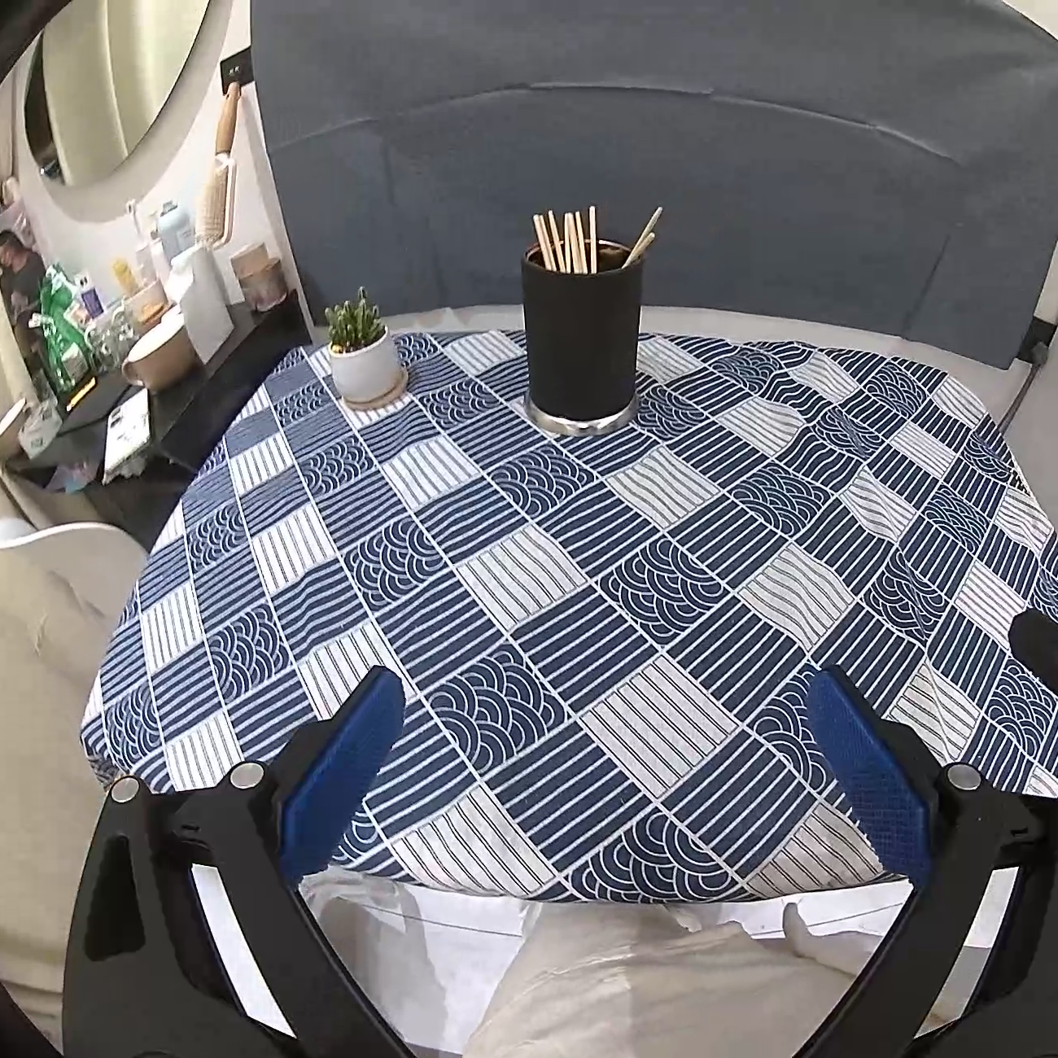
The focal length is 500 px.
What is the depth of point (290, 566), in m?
0.365
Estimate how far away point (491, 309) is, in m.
0.645
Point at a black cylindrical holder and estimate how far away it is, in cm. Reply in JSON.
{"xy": [579, 334], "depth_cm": 39.8}
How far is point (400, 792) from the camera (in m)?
0.261
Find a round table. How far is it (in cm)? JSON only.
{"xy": [197, 733], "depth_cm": 26.3}
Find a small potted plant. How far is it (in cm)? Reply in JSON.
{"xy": [360, 359], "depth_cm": 44.9}
